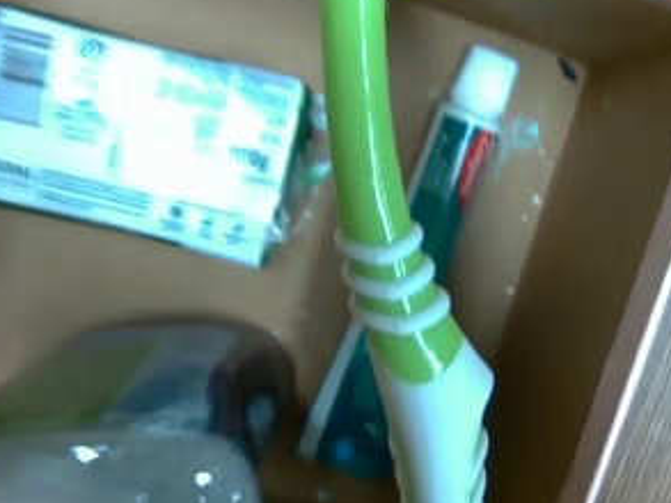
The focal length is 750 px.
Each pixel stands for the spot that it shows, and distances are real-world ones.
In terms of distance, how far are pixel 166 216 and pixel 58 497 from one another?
0.100m

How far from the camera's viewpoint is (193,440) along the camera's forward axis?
16.3cm

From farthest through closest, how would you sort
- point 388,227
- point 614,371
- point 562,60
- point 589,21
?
1. point 562,60
2. point 589,21
3. point 614,371
4. point 388,227

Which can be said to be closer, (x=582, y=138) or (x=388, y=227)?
(x=388, y=227)

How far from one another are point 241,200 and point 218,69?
0.037 metres

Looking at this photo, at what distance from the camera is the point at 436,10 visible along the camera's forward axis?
23.8cm

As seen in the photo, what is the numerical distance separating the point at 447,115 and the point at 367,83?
16.1cm

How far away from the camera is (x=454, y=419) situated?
0.082 m

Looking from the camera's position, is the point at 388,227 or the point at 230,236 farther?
the point at 230,236

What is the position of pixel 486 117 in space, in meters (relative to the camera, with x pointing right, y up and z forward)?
(0.047, 0.041, 0.228)

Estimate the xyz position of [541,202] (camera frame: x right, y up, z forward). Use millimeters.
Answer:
(70, 17, 247)

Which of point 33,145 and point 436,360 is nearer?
point 436,360

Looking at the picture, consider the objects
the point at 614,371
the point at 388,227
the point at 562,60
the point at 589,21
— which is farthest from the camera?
the point at 562,60

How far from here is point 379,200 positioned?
0.253 feet

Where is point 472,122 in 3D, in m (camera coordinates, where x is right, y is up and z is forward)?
(0.042, 0.039, 0.227)

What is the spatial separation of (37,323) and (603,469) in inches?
7.30

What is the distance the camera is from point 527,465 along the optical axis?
19.9 centimetres

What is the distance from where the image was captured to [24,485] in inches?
5.53

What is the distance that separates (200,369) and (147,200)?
0.051 m

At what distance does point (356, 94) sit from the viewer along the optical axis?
7.5 centimetres

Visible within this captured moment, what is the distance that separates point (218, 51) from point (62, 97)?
0.051 meters

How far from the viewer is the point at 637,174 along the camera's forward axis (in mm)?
174

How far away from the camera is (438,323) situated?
0.081 meters
